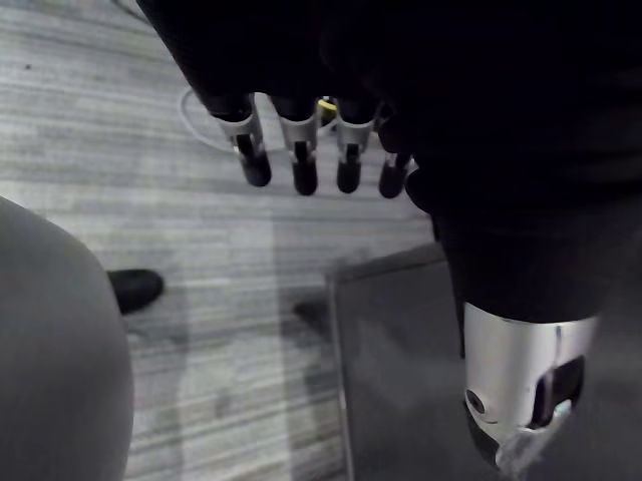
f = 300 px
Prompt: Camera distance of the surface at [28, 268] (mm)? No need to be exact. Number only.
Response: 161

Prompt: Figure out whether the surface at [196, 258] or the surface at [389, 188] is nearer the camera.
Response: surface at [389, 188]

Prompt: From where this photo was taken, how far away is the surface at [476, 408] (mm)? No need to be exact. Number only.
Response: 87

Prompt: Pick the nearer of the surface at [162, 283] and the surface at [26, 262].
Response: surface at [26, 262]

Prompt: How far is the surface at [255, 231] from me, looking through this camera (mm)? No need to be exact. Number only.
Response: 620

